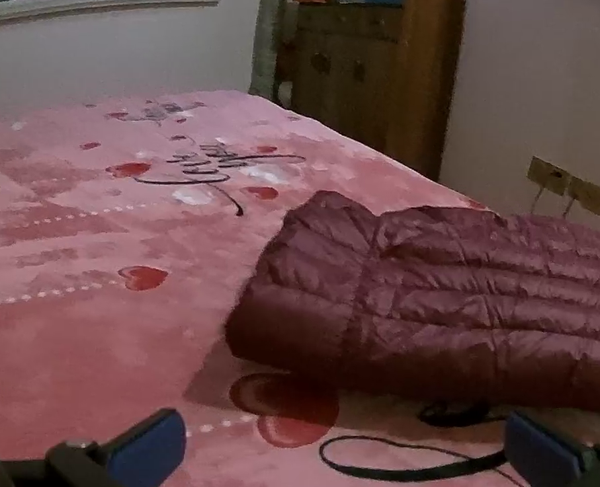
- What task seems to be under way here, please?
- The gripper seems to be folding or arranging a quilted garment, though the exact step isn't clear.
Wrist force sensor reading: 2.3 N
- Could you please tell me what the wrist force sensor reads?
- 2.3 N
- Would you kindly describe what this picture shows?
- A maroon quilted, puffy item lies on a pink bed cover printed with red hearts and dark lettering, with two gripper fingers at the bottom edge and wooden furniture behind.
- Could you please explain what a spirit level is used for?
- A spirit level is used to check whether a surface is perfectly horizontal or vertical.
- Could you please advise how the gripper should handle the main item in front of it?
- Grip the fabric gently, avoiding snags.
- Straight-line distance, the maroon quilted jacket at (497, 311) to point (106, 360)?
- It comes to 12 inches.
